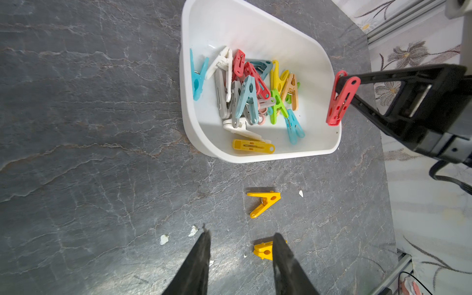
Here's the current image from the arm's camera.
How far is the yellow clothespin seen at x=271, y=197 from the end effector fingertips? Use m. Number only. 0.146
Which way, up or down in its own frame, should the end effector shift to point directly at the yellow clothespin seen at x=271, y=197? down
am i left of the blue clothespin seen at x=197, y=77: No.
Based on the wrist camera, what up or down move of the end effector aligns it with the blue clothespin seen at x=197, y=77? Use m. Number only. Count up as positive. +0.068
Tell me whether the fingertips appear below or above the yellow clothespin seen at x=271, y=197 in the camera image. Below.
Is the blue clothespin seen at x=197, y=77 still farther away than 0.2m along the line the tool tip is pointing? No.
